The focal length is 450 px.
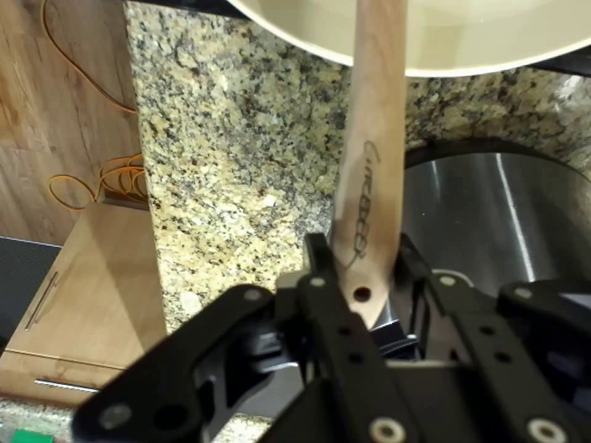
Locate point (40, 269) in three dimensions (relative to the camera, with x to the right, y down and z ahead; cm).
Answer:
(-129.3, 24.5, 223.9)

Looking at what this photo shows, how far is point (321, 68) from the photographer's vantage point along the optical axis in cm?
36.0

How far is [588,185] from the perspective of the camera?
359mm

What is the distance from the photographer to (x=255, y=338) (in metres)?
0.115

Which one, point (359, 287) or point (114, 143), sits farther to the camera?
point (114, 143)

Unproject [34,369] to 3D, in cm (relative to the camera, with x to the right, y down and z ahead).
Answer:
(-73.0, 41.4, 123.3)

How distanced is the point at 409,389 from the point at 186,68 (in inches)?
13.48

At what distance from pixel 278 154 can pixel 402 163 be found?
0.932ft

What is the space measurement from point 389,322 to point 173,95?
26.2 cm

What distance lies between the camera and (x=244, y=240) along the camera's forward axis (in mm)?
535

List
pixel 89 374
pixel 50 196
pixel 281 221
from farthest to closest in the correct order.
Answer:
1. pixel 50 196
2. pixel 89 374
3. pixel 281 221

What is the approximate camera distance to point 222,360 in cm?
10.0

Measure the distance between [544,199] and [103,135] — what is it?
152.9 centimetres

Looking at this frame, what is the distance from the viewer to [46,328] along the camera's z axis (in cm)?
131.8

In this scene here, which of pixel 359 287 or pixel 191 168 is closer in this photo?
pixel 359 287

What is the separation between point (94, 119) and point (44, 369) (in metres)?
0.814

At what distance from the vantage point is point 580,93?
357 millimetres

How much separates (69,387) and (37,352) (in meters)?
0.157

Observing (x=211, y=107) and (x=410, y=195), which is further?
(x=211, y=107)

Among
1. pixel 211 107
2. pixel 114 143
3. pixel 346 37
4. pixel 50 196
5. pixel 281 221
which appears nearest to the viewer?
pixel 346 37

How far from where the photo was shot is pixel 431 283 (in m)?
0.129

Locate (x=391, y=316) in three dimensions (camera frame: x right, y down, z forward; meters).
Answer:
(0.062, 0.062, 0.297)

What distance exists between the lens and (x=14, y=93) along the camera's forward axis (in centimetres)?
147.0
